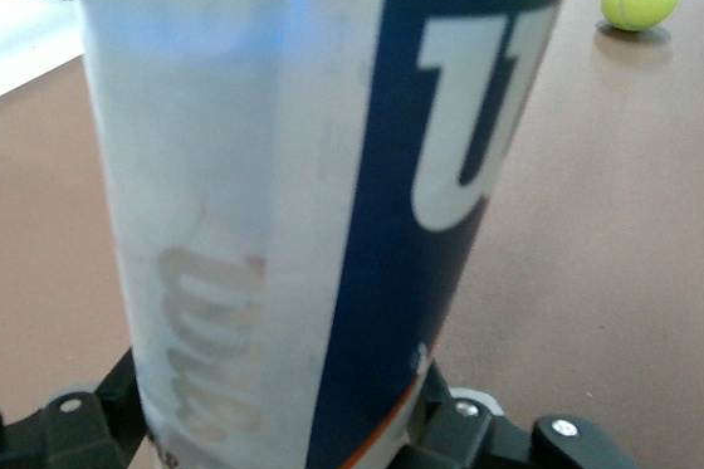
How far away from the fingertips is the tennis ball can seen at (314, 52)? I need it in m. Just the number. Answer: 0.134
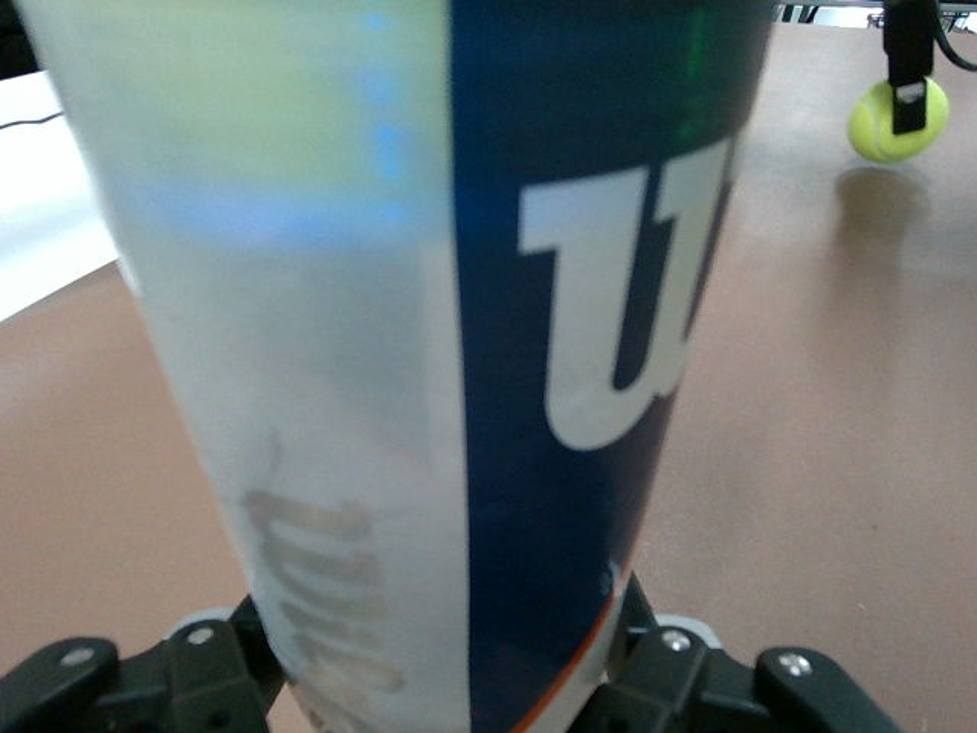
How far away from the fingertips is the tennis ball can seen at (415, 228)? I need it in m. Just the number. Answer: 0.135
